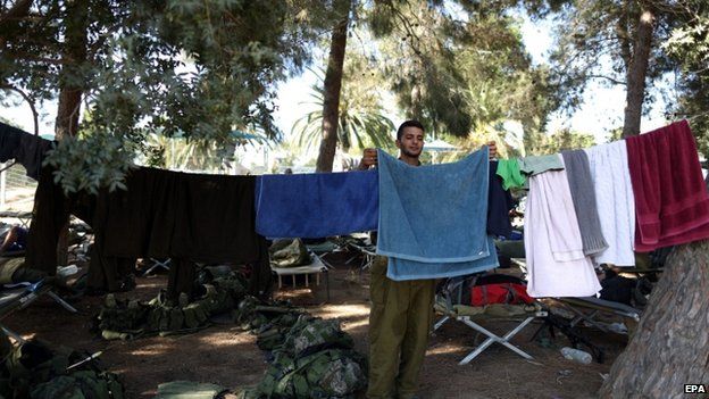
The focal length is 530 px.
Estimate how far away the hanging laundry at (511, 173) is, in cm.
349.0
